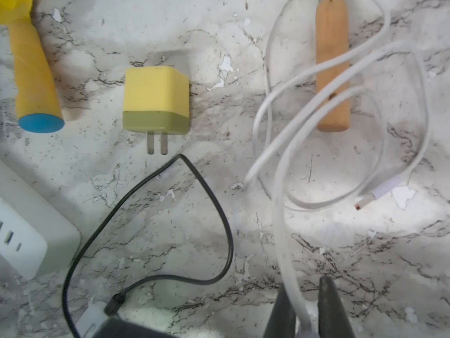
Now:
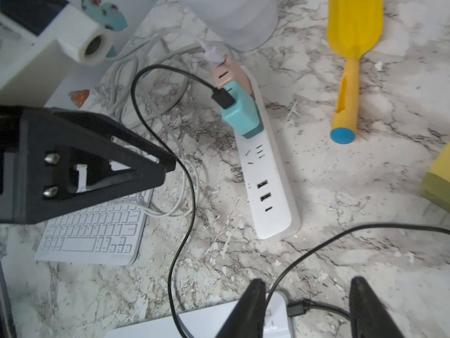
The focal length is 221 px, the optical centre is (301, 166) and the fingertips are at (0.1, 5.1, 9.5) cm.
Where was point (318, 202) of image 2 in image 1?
[82, 200]
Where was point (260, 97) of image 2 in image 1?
out of view
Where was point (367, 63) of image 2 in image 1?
[45, 18]
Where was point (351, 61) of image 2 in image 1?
[11, 27]
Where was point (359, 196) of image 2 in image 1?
[110, 169]
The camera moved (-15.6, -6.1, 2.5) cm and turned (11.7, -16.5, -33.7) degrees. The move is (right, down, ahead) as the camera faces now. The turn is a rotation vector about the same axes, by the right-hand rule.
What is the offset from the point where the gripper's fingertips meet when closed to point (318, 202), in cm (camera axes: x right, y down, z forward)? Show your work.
Same point in image 1: (82, 200)
Lens distortion: small
Without the rotation = (82, 200) rotated by (-11.7, 16.5, 33.7) degrees = (183, 146)
Shift in x = 183 - 318 = -135 px
Pixels from centre = 183 - 301 = -118 px
Depth = (focal length * move right - pixels from centre * move ahead) / shift = (221 * (-15.6) - (-118) * 2.5) / (-135) = (-3447.6 - (-295)) / (-135) = -3152.6 / (-135) = 23.4 cm
Right of the camera ~ 1.8 cm
Down from the camera ~ 3.5 cm
From the fingertips = (right, down, depth) - fingertips = (1.8, 3.5, 23.4) - (0.1, 5.1, 9.5) = (1.7, -1.6, 13.9) cm
If I closed now, would that point be between the fingertips? no
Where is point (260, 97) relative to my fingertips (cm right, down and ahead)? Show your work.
Same point in image 1: out of view, so can't triangulate
Estimated depth ~ 30.0 cm
Right of the camera ~ -5.6 cm
Down from the camera ~ -8.8 cm
From the fingertips = (right, down, depth) - fingertips = (-5.6, -8.8, 30.0) - (0.1, 5.1, 9.5) = (-5.7, -13.9, 20.5) cm
If I closed now, would that point be between the fingertips? no
